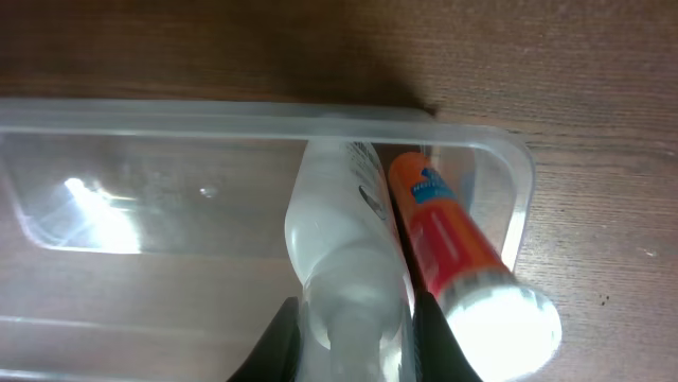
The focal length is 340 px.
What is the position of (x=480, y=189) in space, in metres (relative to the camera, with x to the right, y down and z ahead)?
(0.093, 0.000, 0.220)

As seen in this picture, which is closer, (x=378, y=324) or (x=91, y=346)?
(x=378, y=324)

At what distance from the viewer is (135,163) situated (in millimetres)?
234

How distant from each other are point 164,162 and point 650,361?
407 millimetres

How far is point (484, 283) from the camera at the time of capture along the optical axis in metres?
0.090

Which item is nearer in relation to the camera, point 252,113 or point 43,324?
point 252,113

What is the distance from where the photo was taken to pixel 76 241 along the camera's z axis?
0.261 meters

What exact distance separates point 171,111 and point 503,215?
0.749 ft

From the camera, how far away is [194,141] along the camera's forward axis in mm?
225

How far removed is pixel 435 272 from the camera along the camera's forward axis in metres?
0.102

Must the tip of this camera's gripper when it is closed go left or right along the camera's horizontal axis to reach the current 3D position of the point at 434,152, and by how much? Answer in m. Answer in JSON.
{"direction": "right", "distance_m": 0.061}

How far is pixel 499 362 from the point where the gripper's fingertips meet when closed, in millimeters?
48

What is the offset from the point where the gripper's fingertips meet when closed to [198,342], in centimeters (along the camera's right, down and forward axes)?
(-11.9, 9.7, 20.1)

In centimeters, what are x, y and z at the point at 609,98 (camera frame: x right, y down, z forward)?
(16.3, -5.4, 20.2)

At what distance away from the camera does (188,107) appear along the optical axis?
218 mm

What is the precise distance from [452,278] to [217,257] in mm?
207

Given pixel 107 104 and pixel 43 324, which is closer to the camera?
pixel 107 104

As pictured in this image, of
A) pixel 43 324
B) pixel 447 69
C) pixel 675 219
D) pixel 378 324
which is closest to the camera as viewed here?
pixel 378 324

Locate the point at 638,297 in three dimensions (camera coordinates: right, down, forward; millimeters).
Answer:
(227, 81, 255)

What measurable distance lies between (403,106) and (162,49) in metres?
0.149

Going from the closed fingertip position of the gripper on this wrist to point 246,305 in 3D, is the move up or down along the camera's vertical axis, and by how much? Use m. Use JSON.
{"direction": "down", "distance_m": 0.058}

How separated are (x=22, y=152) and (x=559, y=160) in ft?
1.180

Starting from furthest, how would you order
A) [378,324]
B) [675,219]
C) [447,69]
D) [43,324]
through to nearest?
[43,324], [675,219], [447,69], [378,324]

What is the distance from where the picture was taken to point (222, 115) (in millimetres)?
217

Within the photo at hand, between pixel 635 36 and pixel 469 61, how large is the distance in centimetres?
8.9

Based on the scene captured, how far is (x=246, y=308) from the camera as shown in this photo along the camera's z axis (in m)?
0.278

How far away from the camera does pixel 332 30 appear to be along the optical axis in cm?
19.6
